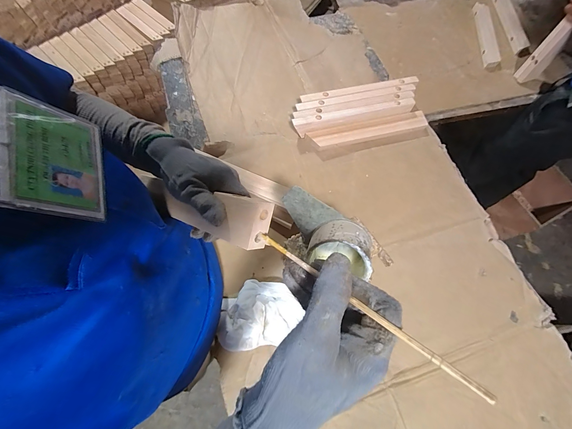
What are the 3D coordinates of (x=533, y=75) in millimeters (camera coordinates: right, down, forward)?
(745, -418, 800)

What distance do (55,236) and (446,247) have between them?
60.0 cm

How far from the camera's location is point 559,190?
1.285 metres

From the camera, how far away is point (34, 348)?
6.44 inches

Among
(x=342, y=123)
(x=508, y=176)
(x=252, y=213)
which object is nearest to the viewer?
(x=252, y=213)

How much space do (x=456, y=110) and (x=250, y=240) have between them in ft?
2.690

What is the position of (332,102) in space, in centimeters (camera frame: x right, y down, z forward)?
(10.6, -25.4, 60.3)

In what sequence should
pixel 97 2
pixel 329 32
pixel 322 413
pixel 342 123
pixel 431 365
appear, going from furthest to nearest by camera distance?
pixel 97 2, pixel 329 32, pixel 342 123, pixel 431 365, pixel 322 413

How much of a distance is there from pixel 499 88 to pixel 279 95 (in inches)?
26.96

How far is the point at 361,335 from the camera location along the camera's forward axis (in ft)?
0.548

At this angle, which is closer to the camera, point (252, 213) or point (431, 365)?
point (252, 213)

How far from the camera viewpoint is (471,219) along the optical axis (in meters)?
0.557

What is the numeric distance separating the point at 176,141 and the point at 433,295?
0.510 m

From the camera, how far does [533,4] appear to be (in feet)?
3.139

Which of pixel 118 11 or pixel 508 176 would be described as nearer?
pixel 508 176

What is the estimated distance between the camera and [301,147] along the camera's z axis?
0.604 metres

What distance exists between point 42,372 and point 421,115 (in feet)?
2.424

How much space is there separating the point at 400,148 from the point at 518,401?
1.688ft

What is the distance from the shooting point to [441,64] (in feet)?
2.712

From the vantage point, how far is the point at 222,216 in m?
0.247

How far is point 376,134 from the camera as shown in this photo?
61.4cm

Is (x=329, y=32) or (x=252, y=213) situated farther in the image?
(x=329, y=32)

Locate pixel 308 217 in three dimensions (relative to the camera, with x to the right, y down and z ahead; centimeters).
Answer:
(3.1, 0.4, 36.8)
